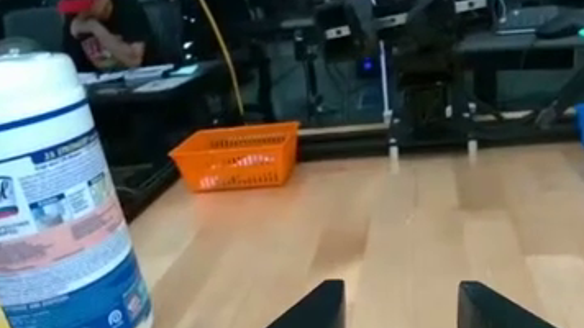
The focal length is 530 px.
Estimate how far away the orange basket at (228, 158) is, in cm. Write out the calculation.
True size ≈ 15.3 cm
Edge pixels: (177, 164), (296, 152)
Apparent size = sqrt((296 - 177)^2 + (164 - 152)^2) = 120 px
Distance = focal length * true size / apparent size = 530 * 15.3 / 120 = 67.6 cm
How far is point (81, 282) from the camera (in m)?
0.349
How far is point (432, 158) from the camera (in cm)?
70.8
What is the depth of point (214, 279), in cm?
47.1
